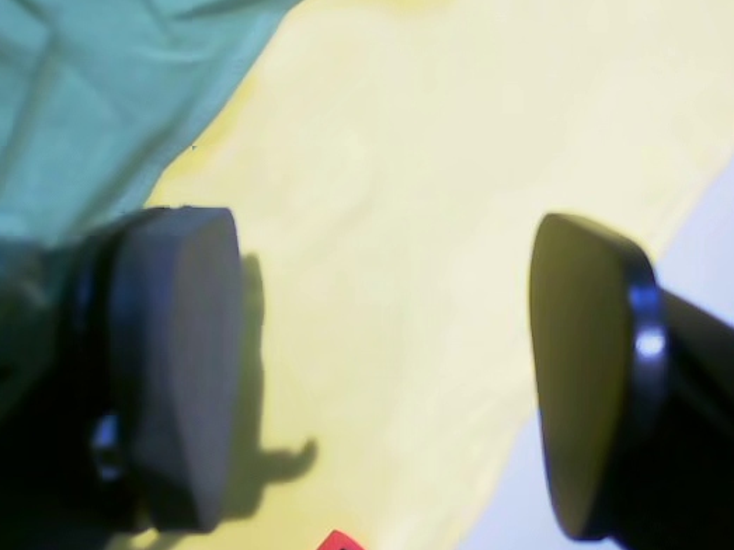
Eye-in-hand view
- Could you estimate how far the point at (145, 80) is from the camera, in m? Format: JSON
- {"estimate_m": 0.216}
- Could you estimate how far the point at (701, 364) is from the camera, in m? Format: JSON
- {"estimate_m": 0.080}
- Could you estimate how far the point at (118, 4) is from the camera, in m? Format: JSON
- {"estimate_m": 0.206}
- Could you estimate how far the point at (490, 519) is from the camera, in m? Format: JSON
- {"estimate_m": 0.364}
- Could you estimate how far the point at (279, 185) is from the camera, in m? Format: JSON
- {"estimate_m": 0.247}
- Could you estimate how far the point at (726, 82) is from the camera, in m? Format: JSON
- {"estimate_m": 0.359}
